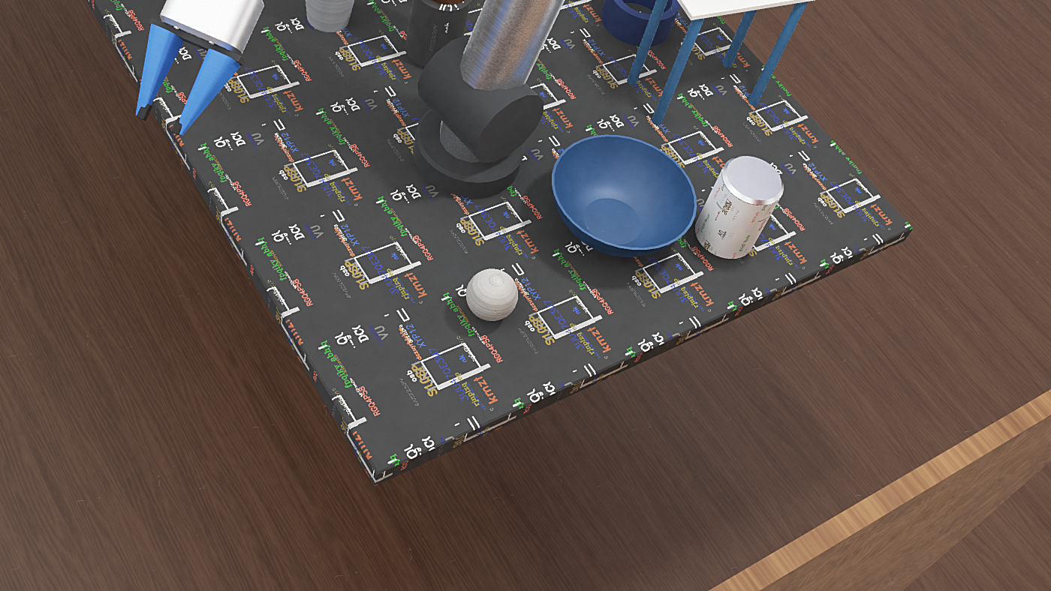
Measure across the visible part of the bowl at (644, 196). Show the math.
Real span: about 16.7 cm
Edge pixels: (553, 196), (695, 196)
Span in pixels = 695 - 553 = 142 px
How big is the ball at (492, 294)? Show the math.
Real span: about 5.6 cm
Edge pixels: (492, 268), (492, 320)
Span in pixels = 320 - 268 = 52 px
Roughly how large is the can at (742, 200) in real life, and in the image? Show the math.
Real span: about 12.5 cm
Edge pixels: (715, 255), (762, 160)
Span in pixels = sqrt((762 - 715)^2 + (255 - 160)^2) = 106 px
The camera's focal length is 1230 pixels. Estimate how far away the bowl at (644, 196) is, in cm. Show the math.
Depth = focal length * real span / span in pixels = 1230 * 16.7 / 142 = 144.7 cm
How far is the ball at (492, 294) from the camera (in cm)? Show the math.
Depth = focal length * real span / span in pixels = 1230 * 5.6 / 52 = 132.5 cm
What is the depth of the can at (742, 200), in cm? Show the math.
Depth = focal length * real span / span in pixels = 1230 * 12.5 / 106 = 145.0 cm
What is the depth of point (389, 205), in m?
1.422
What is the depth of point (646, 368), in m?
2.135
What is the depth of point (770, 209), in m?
1.409
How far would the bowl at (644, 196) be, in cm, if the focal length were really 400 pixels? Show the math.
Depth = focal length * real span / span in pixels = 400 * 16.7 / 142 = 47.0 cm
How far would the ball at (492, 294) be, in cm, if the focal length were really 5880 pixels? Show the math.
Depth = focal length * real span / span in pixels = 5880 * 5.6 / 52 = 633.2 cm
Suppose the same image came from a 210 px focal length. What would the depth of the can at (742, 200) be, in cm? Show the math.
Depth = focal length * real span / span in pixels = 210 * 12.5 / 106 = 24.8 cm
